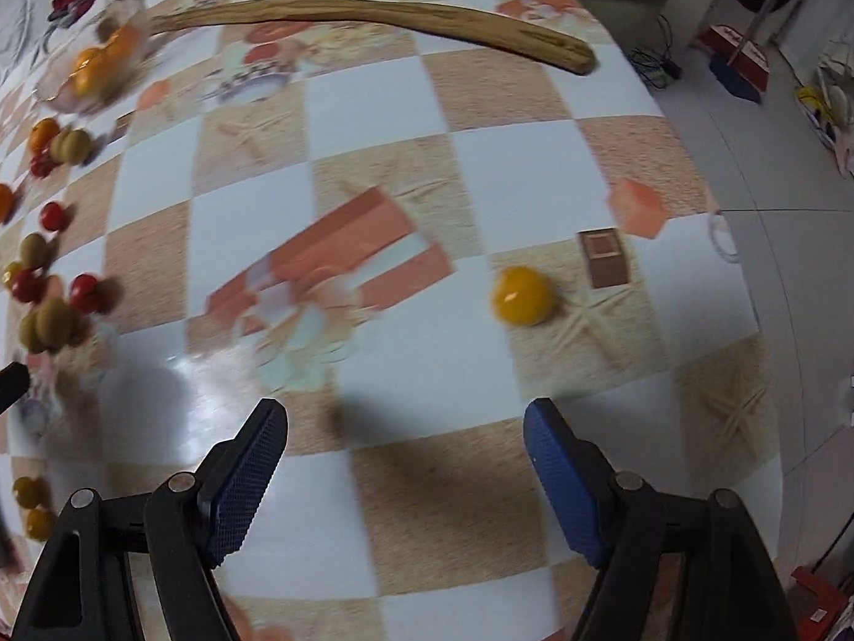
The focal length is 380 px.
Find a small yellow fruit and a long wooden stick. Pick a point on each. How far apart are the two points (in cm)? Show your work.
Small yellow fruit: pixel (524, 298), depth ≈ 12.4 cm
Long wooden stick: pixel (552, 47), depth ≈ 16.5 cm
Difference across the image ≈ 14.8 cm
Depth difference = 16.5 - 12.4 = 4.1 cm
Straight-line distance = √(difference across the image² + depth difference²) = √(14.8² + 4.1²) = 15.4 cm
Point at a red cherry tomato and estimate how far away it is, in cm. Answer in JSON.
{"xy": [86, 284], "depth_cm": 14.3}
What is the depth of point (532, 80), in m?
0.170
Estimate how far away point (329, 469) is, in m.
0.131
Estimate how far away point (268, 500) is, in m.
0.129
